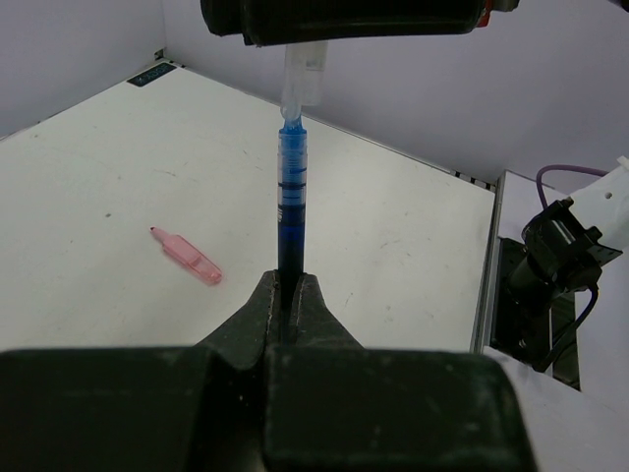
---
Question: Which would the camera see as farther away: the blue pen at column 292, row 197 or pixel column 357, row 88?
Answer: pixel column 357, row 88

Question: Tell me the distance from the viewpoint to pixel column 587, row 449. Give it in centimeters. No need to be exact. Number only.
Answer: 41

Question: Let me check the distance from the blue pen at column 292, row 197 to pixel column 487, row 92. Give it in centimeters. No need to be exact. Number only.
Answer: 64

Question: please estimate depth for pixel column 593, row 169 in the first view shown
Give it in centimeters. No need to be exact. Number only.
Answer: 63

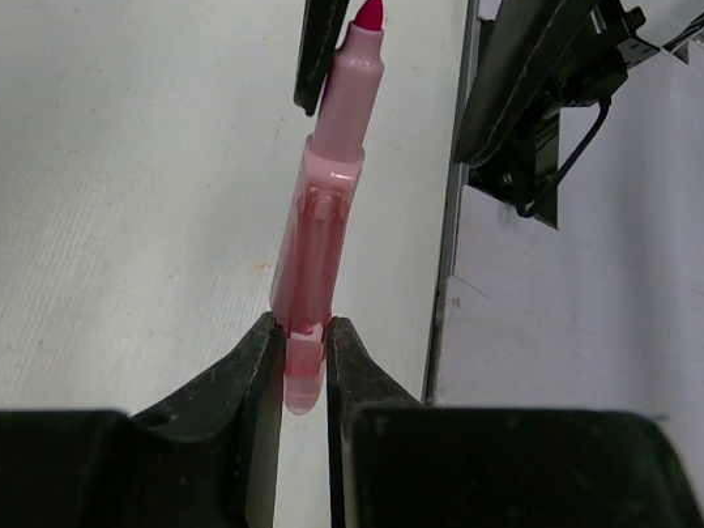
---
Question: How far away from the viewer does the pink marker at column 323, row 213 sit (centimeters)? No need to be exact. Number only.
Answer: 11

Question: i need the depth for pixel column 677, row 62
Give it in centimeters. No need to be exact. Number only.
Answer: 73

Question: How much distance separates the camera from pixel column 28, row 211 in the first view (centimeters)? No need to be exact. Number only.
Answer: 48

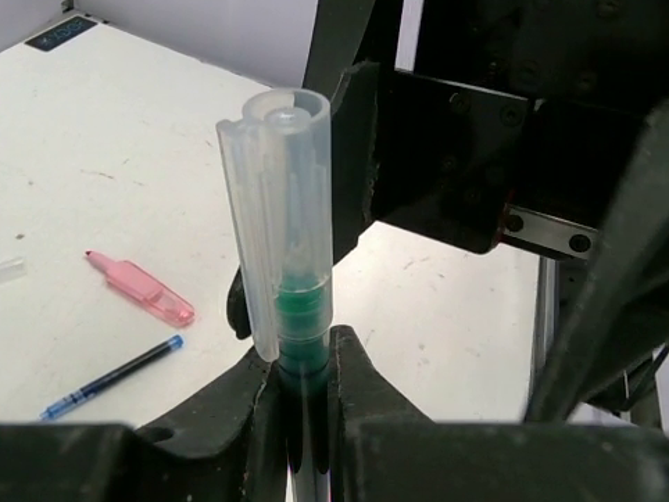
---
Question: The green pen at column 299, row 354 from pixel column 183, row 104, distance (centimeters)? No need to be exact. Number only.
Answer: 65

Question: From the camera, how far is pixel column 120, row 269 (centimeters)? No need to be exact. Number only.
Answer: 47

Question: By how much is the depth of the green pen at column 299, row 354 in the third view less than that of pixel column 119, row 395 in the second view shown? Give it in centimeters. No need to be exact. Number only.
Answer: 19

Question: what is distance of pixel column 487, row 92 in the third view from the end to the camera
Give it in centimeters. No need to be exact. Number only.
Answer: 64

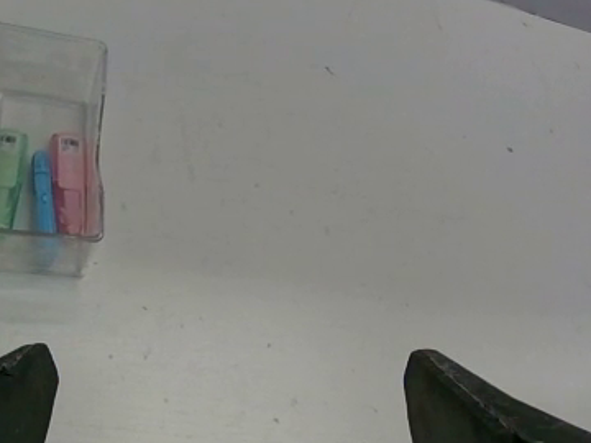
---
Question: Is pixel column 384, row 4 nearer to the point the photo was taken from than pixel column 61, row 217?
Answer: no

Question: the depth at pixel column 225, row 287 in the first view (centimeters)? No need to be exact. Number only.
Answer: 46

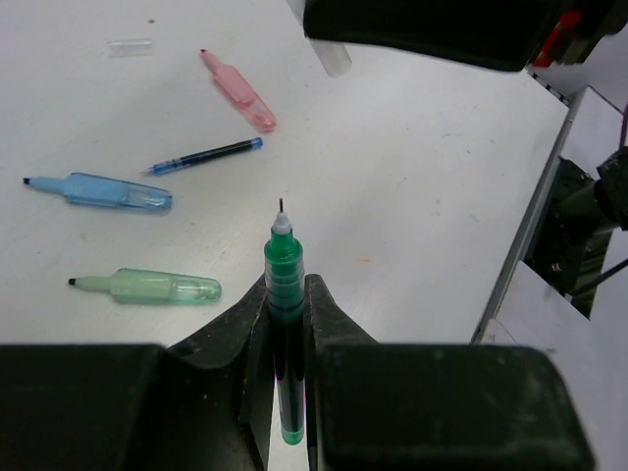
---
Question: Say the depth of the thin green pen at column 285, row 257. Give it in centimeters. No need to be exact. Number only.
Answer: 9

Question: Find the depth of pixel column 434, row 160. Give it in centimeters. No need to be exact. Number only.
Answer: 47

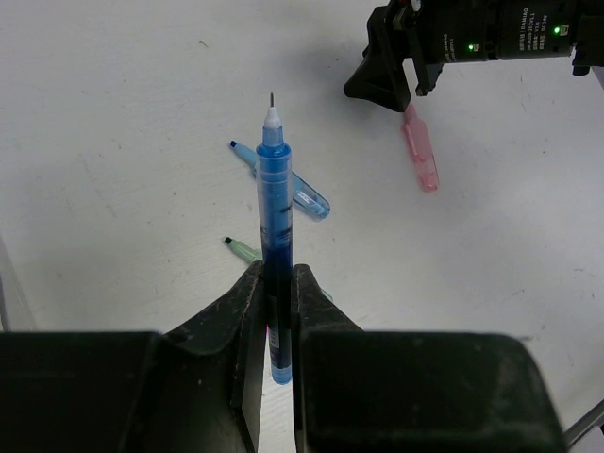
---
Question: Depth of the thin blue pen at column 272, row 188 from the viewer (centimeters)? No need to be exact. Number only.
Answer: 10

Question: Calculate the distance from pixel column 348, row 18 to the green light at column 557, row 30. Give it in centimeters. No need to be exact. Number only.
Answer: 25

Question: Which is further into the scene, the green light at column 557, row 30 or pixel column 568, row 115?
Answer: pixel column 568, row 115

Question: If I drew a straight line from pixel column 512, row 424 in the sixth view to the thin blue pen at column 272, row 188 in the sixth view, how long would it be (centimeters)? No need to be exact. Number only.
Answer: 8

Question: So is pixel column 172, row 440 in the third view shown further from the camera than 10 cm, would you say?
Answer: no

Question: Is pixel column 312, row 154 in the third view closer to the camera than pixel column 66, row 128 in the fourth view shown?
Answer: yes

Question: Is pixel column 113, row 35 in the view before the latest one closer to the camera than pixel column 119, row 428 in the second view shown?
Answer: no

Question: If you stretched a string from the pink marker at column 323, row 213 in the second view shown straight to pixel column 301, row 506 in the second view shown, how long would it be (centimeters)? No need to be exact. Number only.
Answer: 26

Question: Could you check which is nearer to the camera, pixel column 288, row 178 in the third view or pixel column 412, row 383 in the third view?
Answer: pixel column 288, row 178 in the third view

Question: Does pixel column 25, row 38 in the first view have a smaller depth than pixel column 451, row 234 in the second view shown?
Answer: no

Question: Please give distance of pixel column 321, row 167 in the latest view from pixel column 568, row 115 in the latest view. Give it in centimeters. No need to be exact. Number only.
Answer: 41

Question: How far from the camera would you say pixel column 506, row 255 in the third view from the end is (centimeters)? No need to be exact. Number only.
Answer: 61

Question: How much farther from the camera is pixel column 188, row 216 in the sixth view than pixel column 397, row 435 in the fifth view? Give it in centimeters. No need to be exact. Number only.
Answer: 30

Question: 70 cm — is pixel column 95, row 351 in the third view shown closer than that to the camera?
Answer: yes

